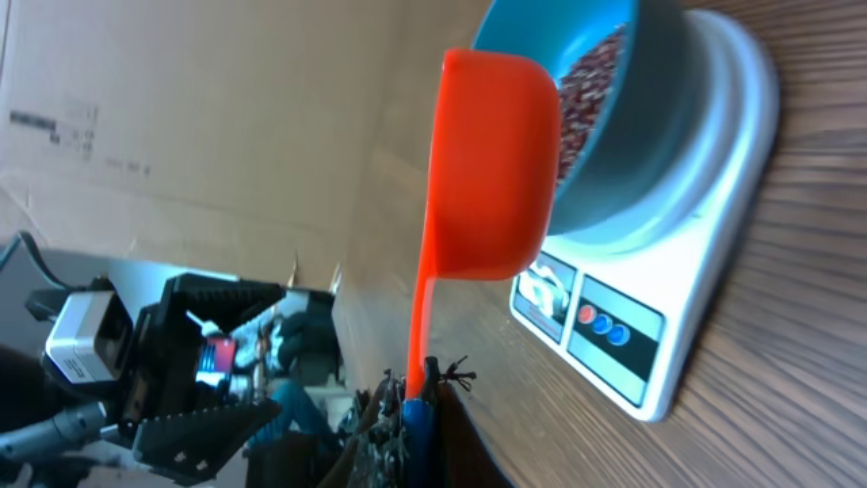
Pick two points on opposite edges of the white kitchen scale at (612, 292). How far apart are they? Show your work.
Real size ≈ 19.5 cm
Opposite edges: (575, 369), (772, 64)
Apparent size = √((772 − 575)² + (369 − 64)²) = 363 px
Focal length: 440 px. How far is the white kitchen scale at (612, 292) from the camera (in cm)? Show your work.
Distance from the camera = focal length × real size / apparent size = 440 × 19.5 / 363 = 23.6 cm
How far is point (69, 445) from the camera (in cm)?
30.3
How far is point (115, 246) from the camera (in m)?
0.905
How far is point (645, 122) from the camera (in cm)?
18.5
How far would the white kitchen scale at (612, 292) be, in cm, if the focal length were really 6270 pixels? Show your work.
Distance from the camera = focal length × real size / apparent size = 6270 × 19.5 / 363 = 336.8 cm
